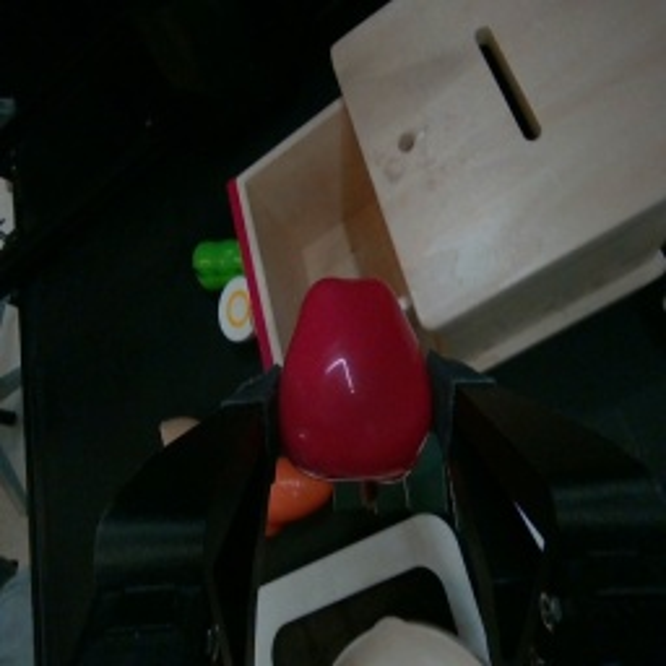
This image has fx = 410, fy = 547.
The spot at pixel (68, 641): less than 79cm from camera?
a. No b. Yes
b.
